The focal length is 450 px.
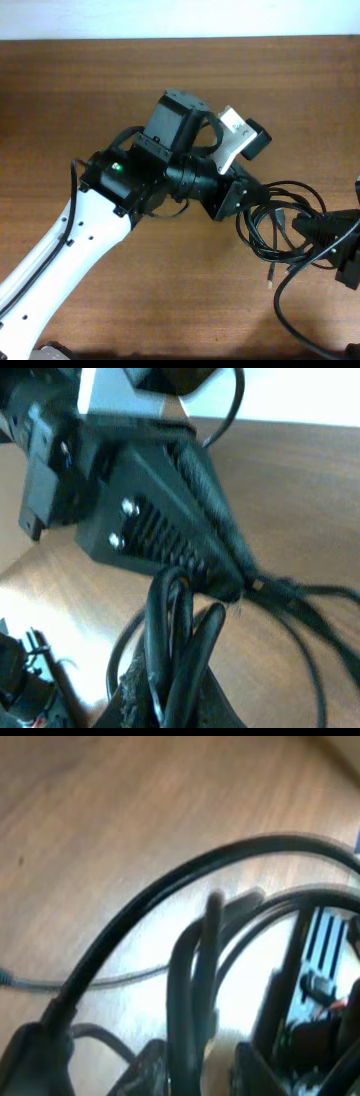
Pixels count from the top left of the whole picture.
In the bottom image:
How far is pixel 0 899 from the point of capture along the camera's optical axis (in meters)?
0.376

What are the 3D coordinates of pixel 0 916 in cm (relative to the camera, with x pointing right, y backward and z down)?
(-14.4, -37.2, 0.0)

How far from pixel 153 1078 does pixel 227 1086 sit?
1.251 feet

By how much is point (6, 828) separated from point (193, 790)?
232mm

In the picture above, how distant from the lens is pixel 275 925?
1.776 ft

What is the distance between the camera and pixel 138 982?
41.7 cm

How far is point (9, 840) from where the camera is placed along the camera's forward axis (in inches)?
15.59

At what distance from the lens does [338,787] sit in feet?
2.402

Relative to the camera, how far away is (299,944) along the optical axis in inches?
21.04

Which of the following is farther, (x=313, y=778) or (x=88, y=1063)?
(x=313, y=778)

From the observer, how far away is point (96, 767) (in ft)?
1.551

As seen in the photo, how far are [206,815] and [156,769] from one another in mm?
79

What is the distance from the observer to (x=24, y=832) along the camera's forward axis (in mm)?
406

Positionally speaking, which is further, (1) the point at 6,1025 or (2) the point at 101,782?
(2) the point at 101,782

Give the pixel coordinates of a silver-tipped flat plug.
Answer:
[21,1085]

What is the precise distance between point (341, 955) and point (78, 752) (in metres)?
0.385

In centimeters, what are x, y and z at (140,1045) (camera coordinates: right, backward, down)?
(-3.3, -40.0, 11.3)

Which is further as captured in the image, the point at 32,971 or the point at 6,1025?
the point at 32,971
